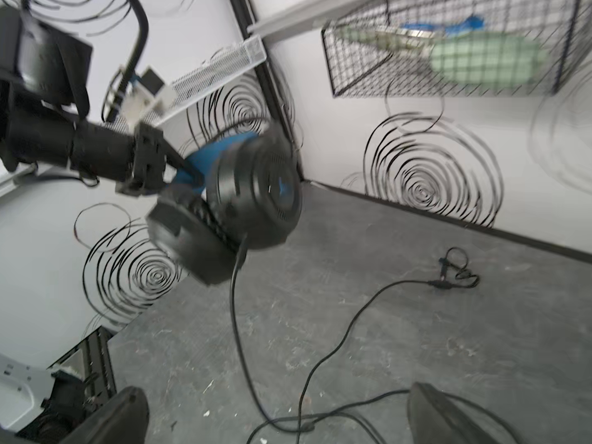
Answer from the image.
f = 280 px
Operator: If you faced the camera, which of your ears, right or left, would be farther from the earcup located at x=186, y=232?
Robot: left
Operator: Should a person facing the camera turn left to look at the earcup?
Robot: no
